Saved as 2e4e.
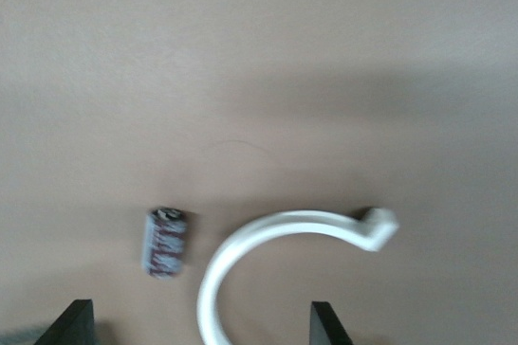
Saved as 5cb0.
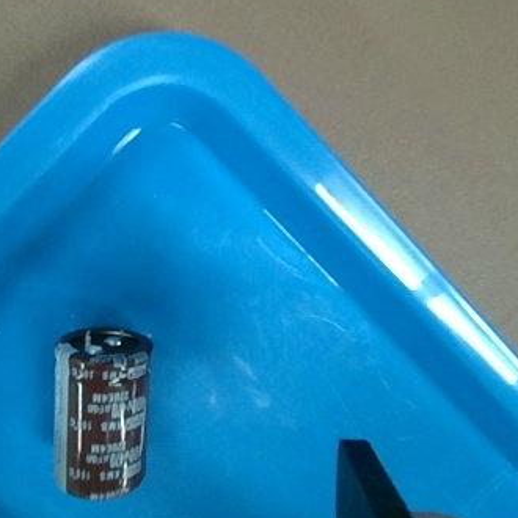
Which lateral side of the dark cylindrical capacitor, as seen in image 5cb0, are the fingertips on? right
